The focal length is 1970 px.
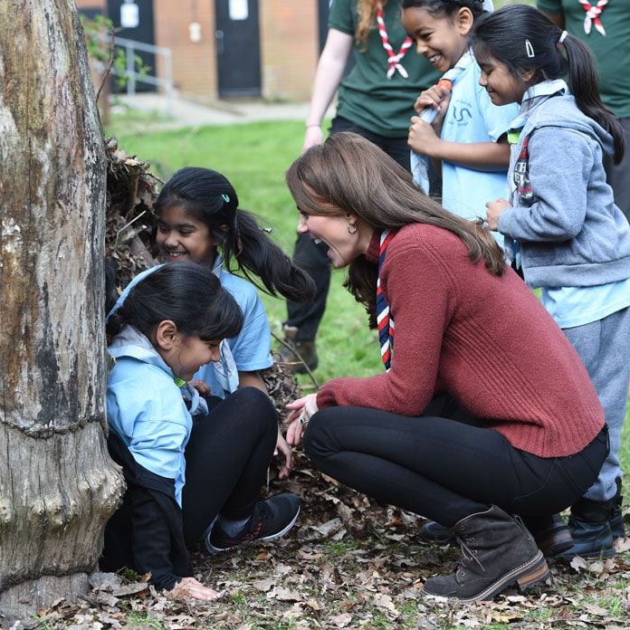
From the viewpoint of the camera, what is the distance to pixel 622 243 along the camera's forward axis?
6.75m

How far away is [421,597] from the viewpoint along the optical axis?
20.8 feet

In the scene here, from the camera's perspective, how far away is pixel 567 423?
6111 mm

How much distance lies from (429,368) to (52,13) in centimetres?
160

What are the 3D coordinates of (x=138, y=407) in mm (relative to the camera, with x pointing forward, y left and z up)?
(6029, 538, -283)

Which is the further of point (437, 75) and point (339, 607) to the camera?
point (437, 75)

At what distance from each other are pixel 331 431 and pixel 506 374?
60 centimetres

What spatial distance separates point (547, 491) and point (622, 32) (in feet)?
9.81

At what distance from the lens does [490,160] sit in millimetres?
7395

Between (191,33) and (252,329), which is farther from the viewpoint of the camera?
(191,33)

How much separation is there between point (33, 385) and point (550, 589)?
2044 mm

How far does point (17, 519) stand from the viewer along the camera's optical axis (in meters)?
5.52

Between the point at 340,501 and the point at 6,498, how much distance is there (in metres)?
2.45

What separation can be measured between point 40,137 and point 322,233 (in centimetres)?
134

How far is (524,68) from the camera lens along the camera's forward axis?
671 cm

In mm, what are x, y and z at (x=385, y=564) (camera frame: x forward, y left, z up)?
(6937, -246, -876)

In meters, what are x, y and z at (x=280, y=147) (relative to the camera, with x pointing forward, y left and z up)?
(28.75, 0.51, 2.44)

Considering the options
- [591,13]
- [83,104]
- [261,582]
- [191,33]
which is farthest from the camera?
[191,33]

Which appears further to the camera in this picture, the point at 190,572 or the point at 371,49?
the point at 371,49

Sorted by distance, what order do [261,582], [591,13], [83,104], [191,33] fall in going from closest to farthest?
[83,104], [261,582], [591,13], [191,33]

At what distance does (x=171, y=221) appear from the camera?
23.6ft

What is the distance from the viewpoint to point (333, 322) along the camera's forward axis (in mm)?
14113

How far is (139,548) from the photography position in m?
6.09
